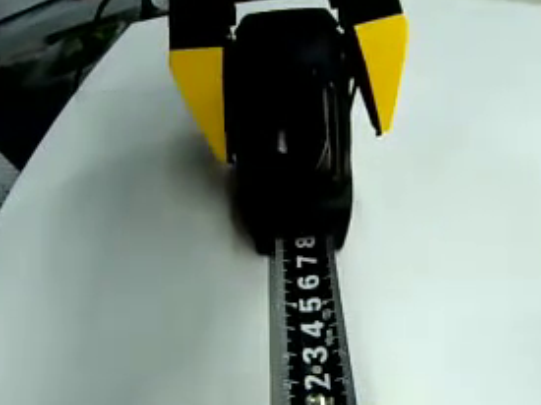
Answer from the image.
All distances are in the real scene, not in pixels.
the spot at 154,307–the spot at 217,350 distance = 1.5 inches.
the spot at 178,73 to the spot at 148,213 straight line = 3.4 inches.
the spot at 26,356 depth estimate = 6.3 inches.
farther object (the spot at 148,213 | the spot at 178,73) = The spot at 148,213.
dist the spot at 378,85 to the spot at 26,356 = 7.6 inches.
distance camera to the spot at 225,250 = 7.5 inches.
